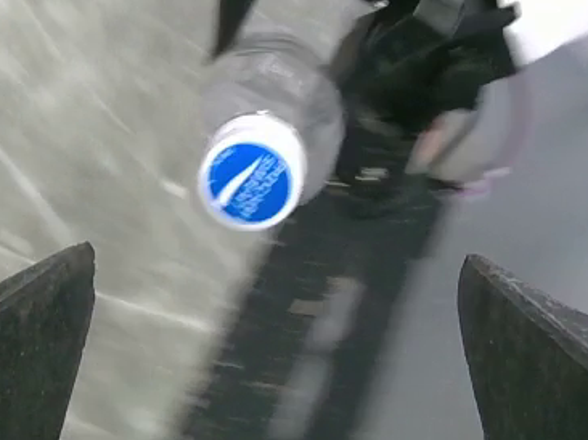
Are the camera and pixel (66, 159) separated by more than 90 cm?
No.
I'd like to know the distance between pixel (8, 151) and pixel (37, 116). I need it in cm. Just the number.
3.1
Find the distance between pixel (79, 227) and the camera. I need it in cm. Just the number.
39.1
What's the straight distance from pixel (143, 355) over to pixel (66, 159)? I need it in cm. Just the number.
13.3
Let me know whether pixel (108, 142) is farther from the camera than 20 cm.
Yes.
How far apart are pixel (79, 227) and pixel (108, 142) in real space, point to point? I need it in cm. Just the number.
6.3
